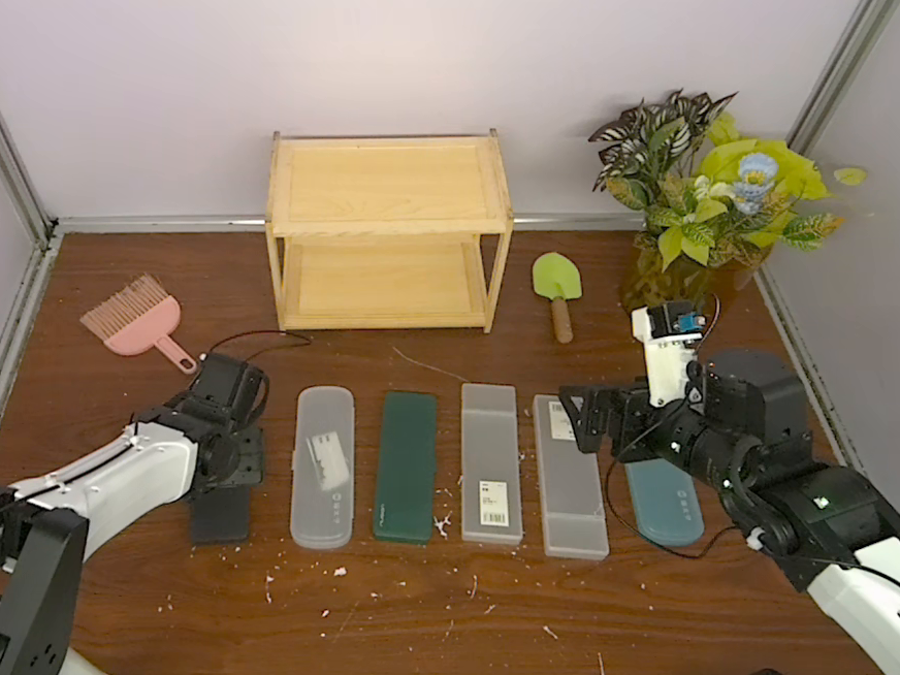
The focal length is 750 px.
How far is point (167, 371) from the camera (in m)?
1.066
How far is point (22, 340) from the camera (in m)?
1.122
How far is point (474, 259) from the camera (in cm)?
116.0
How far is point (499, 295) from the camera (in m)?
1.027
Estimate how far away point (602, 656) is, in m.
0.814
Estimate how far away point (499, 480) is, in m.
0.908
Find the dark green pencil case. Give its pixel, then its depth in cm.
(405, 502), 90.4 cm
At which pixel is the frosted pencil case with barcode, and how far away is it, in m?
(489, 412), 0.988 m
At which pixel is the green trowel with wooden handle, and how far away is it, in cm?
(556, 278), 115.7 cm
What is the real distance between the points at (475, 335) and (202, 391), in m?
0.477
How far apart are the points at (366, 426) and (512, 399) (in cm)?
19.7
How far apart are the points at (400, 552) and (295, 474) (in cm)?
15.9
